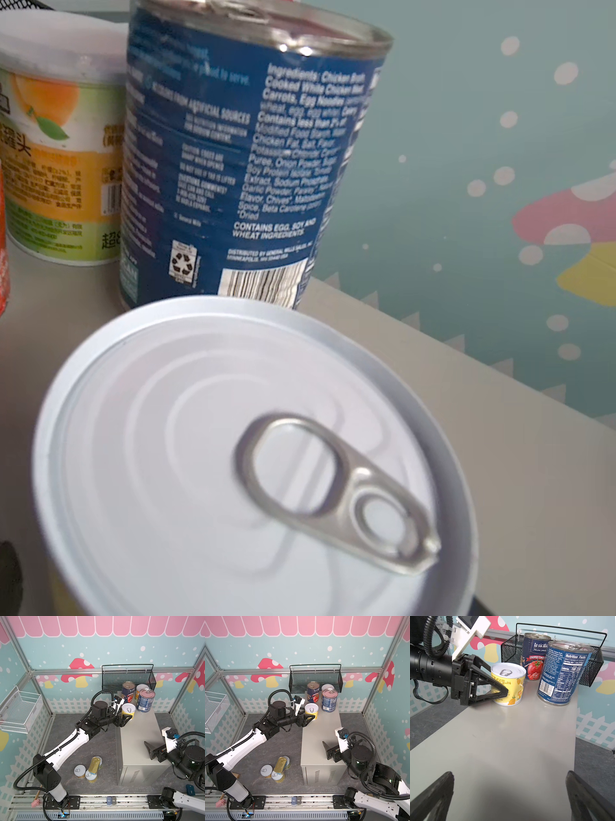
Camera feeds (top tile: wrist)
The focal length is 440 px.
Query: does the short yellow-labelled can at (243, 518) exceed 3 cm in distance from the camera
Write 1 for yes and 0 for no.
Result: 1
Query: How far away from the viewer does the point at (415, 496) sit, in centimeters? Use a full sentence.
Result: Relative to the camera, the point at (415, 496) sits at a depth of 7.7 cm.
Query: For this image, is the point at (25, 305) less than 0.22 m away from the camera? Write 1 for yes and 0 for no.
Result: 1
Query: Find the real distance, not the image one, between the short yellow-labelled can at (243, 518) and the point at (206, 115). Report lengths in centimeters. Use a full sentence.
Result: As the crow flies, the short yellow-labelled can at (243, 518) to the point at (206, 115) is 10.2 cm.
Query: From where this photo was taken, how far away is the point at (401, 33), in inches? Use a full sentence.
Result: The camera sees the point at (401, 33) at a depth of 20.8 in.
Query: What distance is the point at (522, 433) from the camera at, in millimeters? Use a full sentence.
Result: The point at (522, 433) lies at roughly 204 mm from the camera.
